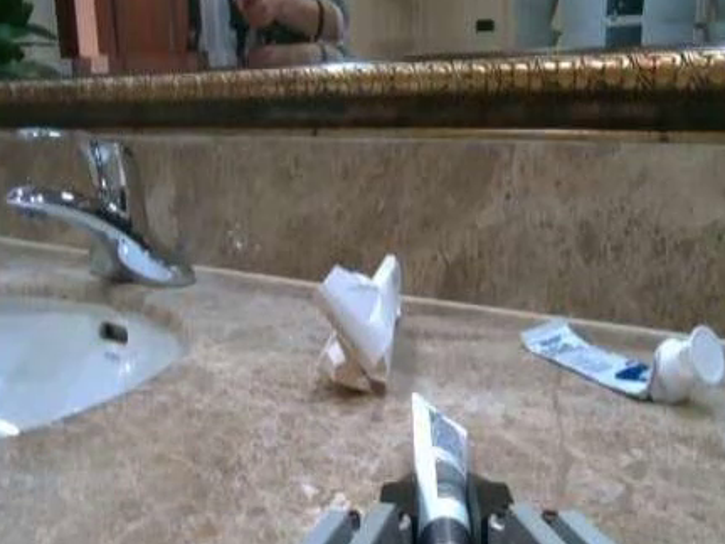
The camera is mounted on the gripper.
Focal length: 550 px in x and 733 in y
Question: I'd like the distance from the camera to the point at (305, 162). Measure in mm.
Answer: 620 millimeters

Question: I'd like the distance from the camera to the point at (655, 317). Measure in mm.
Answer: 457 millimeters

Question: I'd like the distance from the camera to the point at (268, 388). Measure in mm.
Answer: 390 millimeters

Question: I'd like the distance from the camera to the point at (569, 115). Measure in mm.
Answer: 475 millimeters

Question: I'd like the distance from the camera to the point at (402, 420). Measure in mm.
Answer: 334 millimeters

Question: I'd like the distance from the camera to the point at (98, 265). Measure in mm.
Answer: 702 millimeters

